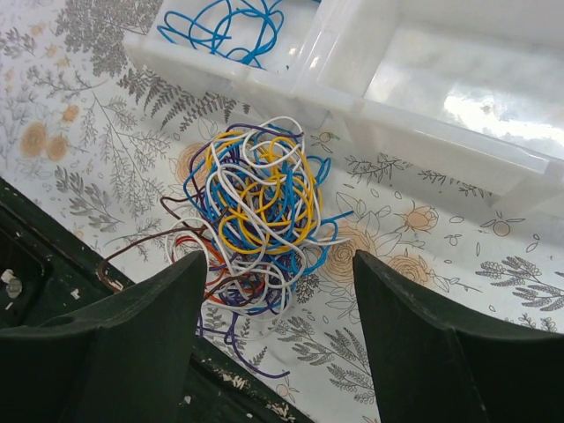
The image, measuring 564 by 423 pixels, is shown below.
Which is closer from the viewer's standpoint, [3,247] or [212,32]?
[212,32]

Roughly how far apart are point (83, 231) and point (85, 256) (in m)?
0.024

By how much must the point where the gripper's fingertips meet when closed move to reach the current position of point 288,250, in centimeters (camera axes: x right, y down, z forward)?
(0.5, 0.2, 6.1)

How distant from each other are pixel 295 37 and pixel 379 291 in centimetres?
24.3

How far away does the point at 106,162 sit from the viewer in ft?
1.086

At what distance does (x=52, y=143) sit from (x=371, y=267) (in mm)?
377

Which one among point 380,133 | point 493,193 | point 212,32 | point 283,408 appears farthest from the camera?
point 212,32

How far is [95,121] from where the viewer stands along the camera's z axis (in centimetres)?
34.6

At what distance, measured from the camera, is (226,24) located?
0.310 m

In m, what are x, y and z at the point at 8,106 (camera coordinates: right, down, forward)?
(-0.320, -0.127, 0.400)

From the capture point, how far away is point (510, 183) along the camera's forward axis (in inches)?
6.59

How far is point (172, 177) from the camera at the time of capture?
302 mm

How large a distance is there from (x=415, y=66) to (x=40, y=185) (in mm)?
373

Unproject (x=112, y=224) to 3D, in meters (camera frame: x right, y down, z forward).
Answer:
(-0.156, 0.008, 0.315)

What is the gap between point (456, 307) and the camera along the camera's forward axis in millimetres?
88

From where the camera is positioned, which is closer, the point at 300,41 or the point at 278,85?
the point at 278,85

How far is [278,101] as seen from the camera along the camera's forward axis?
0.206 metres

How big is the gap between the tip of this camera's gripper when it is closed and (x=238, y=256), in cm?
7.5

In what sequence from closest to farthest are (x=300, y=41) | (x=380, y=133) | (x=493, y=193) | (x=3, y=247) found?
(x=380, y=133) < (x=493, y=193) < (x=300, y=41) < (x=3, y=247)

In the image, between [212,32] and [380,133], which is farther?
[212,32]

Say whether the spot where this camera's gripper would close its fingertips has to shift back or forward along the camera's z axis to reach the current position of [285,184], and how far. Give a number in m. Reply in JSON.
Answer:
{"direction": "forward", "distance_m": 0.063}

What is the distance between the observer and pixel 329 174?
254 mm

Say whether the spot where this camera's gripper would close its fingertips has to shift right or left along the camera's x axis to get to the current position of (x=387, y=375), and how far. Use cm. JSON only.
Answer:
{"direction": "right", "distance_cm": 3.3}

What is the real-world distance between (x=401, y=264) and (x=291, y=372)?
10.6 cm

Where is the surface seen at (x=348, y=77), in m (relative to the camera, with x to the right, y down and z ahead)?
(0.041, -0.085, 0.213)

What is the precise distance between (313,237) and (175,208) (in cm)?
12.6

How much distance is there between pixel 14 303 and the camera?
0.337 metres
